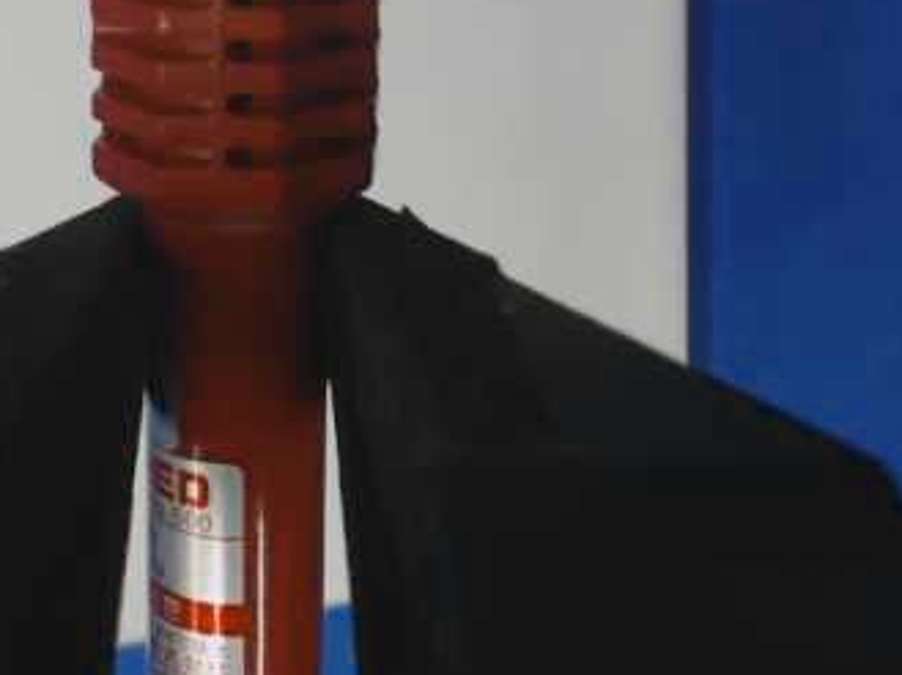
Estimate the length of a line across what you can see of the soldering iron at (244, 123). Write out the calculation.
True size ~ 2.4 cm
Edges: (97, 123), (374, 123)
Apparent size = 374 - 97 = 277 px
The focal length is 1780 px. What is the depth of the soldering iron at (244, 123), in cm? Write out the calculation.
Depth = focal length * true size / apparent size = 1780 * 2.4 / 277 = 15.4 cm
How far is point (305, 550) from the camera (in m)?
0.156
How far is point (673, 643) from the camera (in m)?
0.072
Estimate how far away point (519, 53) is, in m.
0.334
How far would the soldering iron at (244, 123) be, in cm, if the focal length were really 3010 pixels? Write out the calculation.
Depth = focal length * true size / apparent size = 3010 * 2.4 / 277 = 26.1 cm
